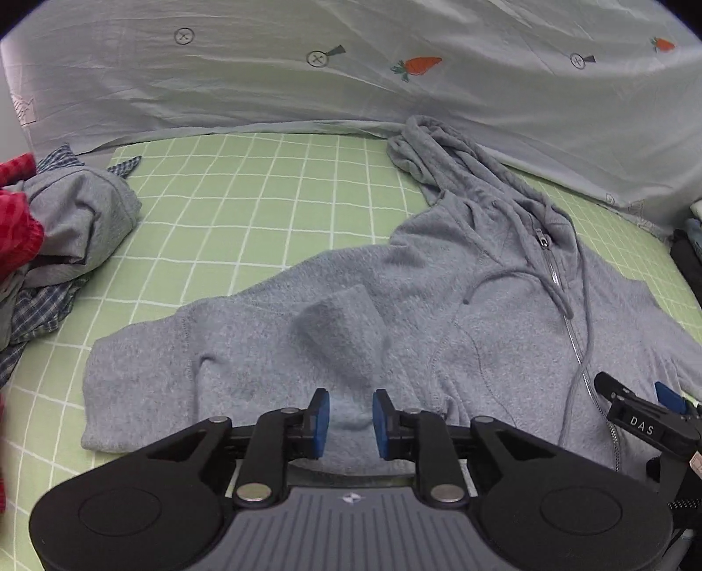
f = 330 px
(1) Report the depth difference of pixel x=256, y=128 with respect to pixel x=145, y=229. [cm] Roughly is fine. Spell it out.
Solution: thirteen centimetres
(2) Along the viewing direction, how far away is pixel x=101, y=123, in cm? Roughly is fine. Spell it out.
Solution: thirty-four centimetres
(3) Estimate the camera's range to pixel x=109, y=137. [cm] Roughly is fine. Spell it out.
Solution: thirty-six centimetres
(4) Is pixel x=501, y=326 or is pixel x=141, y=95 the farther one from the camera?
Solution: pixel x=141, y=95
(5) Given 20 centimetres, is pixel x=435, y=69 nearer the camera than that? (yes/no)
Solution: no
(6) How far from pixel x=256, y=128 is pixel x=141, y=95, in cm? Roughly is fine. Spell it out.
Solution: twenty centimetres
